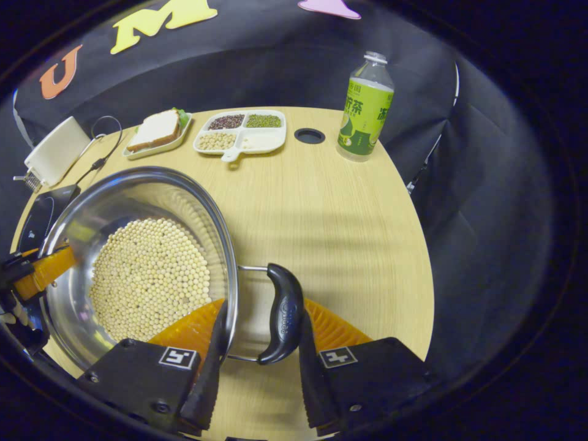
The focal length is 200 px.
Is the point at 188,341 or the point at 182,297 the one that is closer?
the point at 188,341

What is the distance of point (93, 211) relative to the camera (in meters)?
0.152

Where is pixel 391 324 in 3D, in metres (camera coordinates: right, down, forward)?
(0.121, 0.132, 0.179)

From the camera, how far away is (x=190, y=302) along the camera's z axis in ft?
0.529

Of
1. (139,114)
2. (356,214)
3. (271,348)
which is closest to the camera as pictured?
(271,348)

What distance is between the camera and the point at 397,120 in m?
0.542

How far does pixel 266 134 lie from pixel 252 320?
322 mm

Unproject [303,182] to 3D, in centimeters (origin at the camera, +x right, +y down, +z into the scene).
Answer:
(1.5, -6.1, 27.7)

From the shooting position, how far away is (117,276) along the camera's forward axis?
16.0 cm

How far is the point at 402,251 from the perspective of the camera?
0.230 m

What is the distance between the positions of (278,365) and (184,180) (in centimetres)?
22.5

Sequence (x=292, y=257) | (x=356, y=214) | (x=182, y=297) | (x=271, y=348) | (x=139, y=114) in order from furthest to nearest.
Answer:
1. (x=139, y=114)
2. (x=356, y=214)
3. (x=292, y=257)
4. (x=182, y=297)
5. (x=271, y=348)

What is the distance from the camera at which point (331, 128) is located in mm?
369

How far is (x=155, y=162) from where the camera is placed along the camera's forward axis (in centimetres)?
29.0

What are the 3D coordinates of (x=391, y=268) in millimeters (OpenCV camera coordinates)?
(122, 64, 217)

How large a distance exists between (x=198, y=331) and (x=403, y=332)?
224 millimetres

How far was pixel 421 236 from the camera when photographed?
9.67 inches

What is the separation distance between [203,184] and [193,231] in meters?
0.111

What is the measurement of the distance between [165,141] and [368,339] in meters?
0.425

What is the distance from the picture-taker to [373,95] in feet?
0.652

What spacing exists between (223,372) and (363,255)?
0.216 metres

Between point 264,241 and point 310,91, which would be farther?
point 310,91

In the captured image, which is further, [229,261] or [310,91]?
[310,91]
